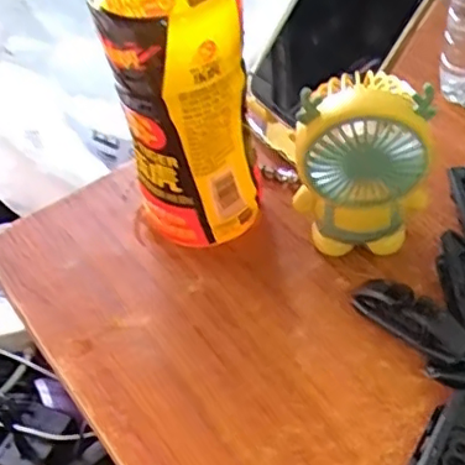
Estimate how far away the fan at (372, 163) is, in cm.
37.2
